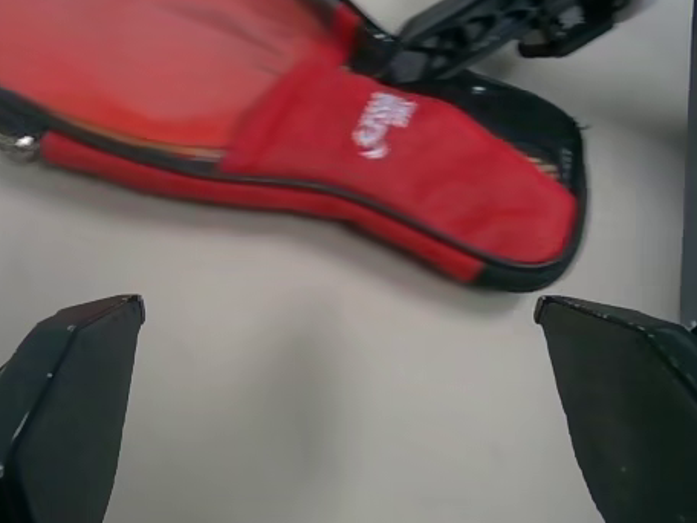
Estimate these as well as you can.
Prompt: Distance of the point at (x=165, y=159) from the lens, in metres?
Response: Roughly 0.181 metres.

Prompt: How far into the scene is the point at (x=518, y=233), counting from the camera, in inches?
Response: Roughly 8.4 inches.

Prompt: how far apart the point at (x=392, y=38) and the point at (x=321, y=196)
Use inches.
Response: Roughly 3.4 inches.

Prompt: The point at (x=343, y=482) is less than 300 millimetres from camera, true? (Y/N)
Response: Y.

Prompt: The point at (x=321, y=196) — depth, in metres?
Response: Roughly 0.195 metres.

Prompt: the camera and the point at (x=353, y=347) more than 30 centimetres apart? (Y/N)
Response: N.

